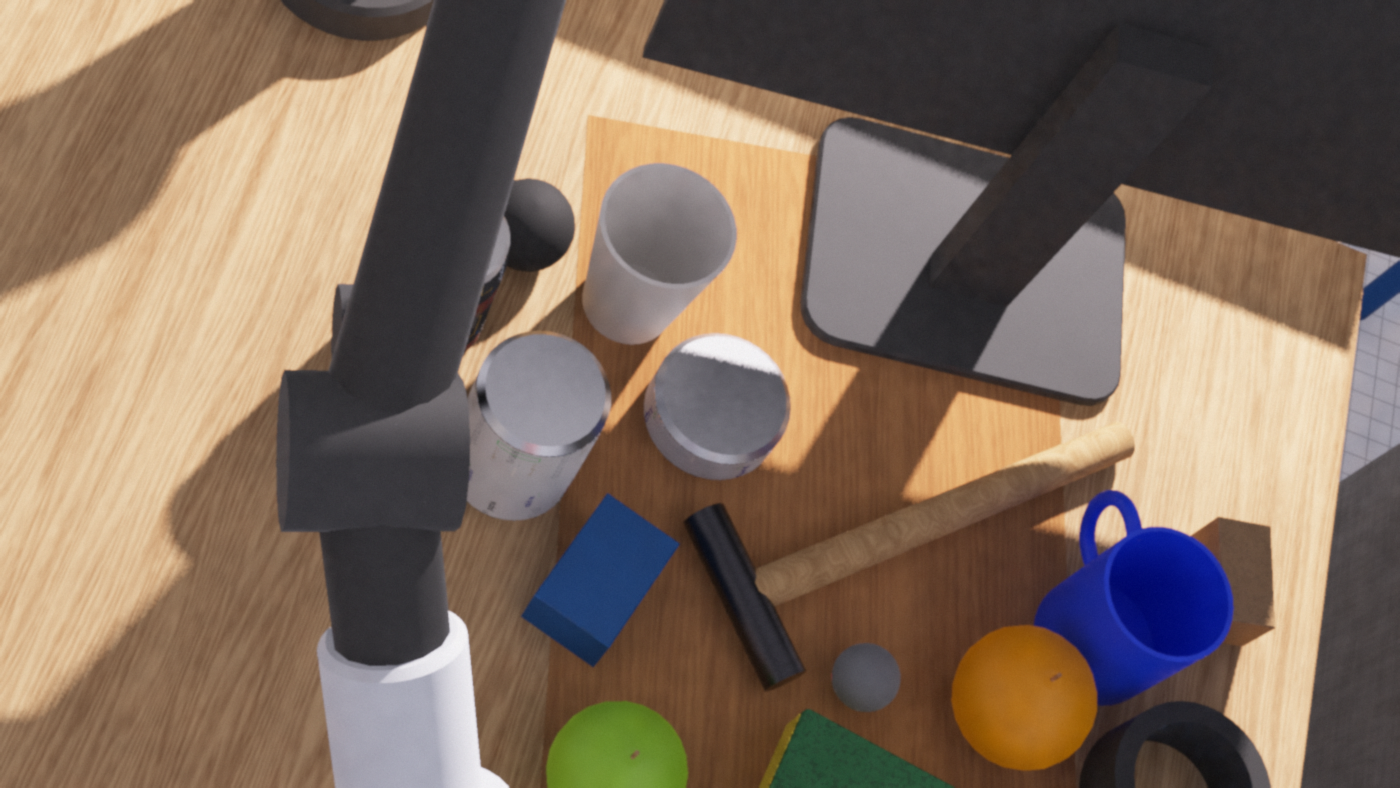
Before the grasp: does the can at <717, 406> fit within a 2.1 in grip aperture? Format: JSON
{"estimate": false}
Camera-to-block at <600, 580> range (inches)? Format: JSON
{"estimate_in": 43.6}
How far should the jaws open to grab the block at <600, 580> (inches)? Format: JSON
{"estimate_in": 2.0}
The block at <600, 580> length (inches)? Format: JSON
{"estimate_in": 3.3}
